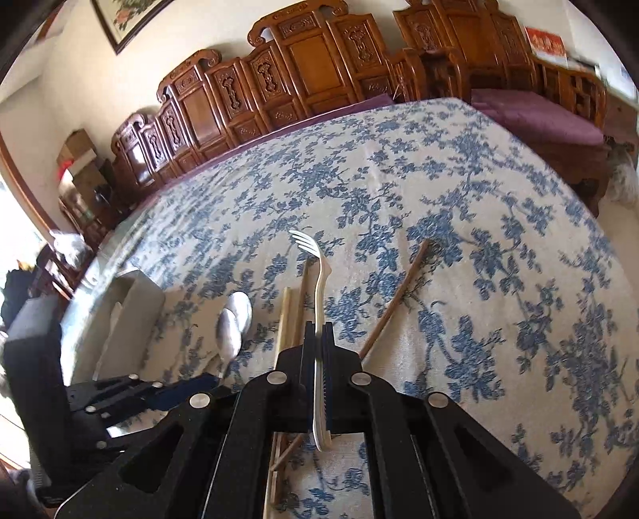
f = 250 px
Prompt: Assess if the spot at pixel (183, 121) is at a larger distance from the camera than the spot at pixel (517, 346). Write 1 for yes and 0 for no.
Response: 1

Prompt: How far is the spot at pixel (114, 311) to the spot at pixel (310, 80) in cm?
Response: About 118.9 centimetres, straight-line.

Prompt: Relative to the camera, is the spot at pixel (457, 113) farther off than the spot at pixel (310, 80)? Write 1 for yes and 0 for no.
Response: 0

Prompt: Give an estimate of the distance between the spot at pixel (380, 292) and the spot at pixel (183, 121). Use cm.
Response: My estimate is 157.4 centimetres.

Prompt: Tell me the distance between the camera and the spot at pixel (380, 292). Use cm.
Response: 18.1 centimetres.

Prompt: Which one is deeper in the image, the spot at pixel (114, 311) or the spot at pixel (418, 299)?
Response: The spot at pixel (114, 311) is more distant.

